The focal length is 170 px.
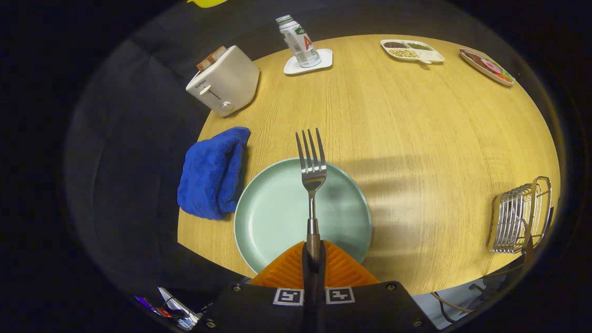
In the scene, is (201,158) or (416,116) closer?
(416,116)

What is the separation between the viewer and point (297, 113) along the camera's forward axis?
1.064 feet

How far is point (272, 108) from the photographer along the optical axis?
0.365 meters

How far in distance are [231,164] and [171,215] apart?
0.453 meters

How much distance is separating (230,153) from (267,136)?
0.292ft

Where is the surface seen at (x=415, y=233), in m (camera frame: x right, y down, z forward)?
(0.145, 0.094, 0.157)

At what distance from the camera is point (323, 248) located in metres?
0.116

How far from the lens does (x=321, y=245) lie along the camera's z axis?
0.400 ft

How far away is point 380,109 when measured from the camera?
24.9cm

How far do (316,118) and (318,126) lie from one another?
22 mm

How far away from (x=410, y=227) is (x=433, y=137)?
15.6cm

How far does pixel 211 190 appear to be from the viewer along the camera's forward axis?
24.9 cm

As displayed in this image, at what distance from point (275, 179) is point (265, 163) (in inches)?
2.37

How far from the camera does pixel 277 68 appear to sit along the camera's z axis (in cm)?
45.8

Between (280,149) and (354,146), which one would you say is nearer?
(354,146)

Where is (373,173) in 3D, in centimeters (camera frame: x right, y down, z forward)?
(10.4, 1.0, 21.5)

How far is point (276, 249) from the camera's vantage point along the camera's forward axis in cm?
21.8

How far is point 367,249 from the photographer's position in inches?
5.85

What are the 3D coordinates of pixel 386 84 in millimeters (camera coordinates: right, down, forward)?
(171, -188, 265)

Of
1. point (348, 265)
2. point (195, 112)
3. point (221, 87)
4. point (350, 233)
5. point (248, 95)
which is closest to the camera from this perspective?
point (348, 265)

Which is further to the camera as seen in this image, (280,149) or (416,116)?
(280,149)

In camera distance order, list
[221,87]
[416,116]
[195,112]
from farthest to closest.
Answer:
1. [195,112]
2. [221,87]
3. [416,116]

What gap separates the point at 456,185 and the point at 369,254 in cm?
16.2
